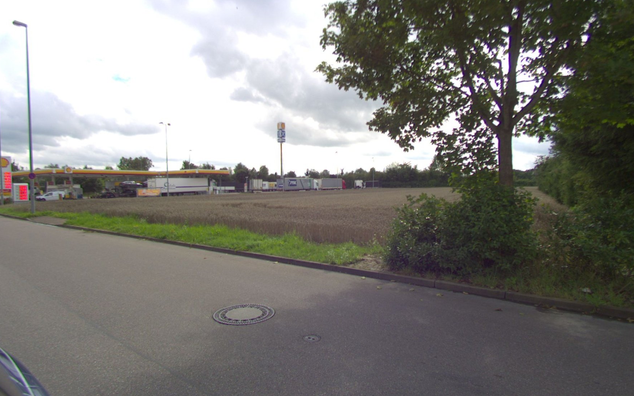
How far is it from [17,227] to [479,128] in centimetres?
2044

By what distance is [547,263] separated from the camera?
18.9 ft

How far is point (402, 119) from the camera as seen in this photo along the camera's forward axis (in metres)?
6.83

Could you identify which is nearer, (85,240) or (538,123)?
(538,123)

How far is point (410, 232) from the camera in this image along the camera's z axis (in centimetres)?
654

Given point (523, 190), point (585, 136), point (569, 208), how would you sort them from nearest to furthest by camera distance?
point (569, 208), point (523, 190), point (585, 136)

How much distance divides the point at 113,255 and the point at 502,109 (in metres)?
9.21

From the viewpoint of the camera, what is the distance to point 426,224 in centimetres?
694

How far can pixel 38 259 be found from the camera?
8.26 meters

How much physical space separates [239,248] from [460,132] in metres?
5.71

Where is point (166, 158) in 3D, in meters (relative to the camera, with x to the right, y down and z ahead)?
(-24.93, -6.41, 58.48)

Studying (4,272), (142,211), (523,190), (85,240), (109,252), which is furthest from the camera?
(142,211)

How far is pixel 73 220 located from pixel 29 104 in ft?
35.4

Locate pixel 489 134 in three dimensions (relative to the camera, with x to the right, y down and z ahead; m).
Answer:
(3.25, -1.16, 6.87)

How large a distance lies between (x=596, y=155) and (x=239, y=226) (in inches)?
434

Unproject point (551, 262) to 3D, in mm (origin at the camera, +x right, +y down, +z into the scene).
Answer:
(3667, 979, 5784)

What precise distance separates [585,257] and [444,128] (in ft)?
10.3

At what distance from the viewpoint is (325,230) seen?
1007cm

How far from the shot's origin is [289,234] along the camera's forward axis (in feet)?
33.4

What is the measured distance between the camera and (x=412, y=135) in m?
7.47

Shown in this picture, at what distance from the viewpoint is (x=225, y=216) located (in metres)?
12.8

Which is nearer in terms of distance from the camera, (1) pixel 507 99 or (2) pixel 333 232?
(1) pixel 507 99

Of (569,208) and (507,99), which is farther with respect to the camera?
(507,99)
